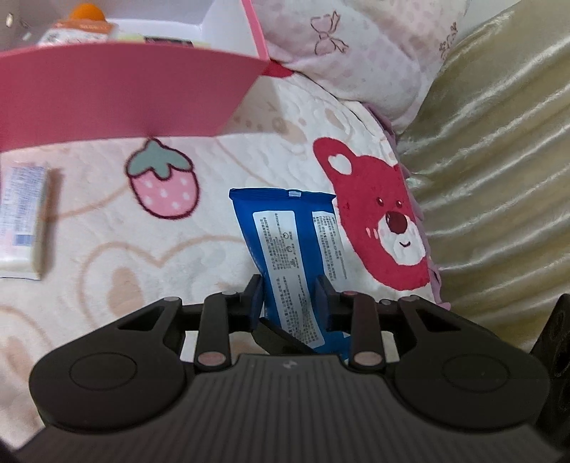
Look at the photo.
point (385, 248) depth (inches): 13
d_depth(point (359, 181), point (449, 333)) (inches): 11
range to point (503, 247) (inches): 19
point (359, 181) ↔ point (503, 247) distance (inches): 18
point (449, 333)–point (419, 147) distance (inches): 32
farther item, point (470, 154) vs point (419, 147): point (419, 147)
